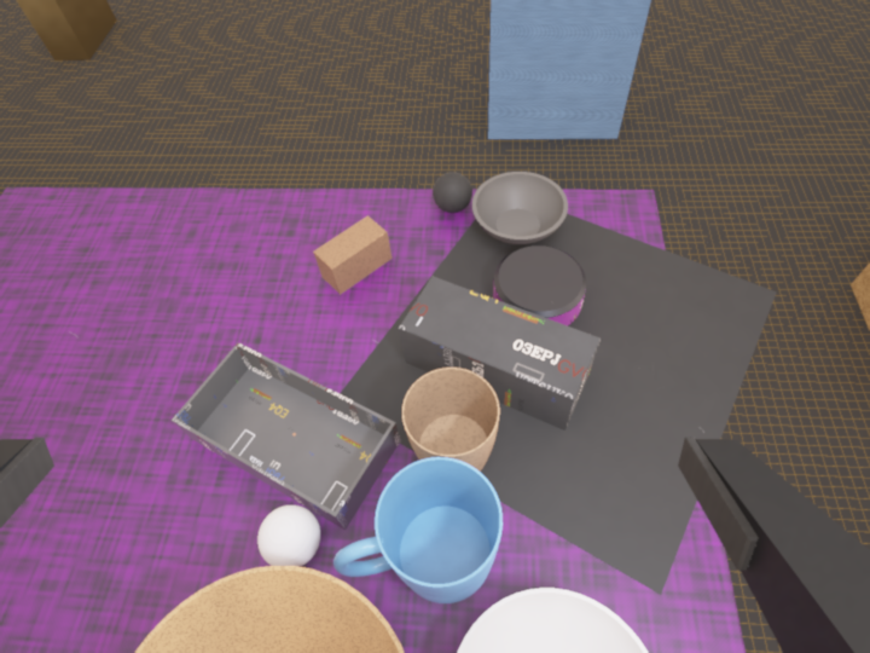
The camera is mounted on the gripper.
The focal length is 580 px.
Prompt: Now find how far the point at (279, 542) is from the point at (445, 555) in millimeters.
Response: 122 mm

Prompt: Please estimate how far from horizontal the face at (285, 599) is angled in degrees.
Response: 64°

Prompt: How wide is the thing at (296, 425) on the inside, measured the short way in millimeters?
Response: 79 mm

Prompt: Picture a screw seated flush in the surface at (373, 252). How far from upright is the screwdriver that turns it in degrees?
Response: 90°

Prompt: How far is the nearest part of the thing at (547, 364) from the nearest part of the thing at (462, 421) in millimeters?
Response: 21 mm

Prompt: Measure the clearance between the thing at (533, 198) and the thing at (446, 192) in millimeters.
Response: 10 mm

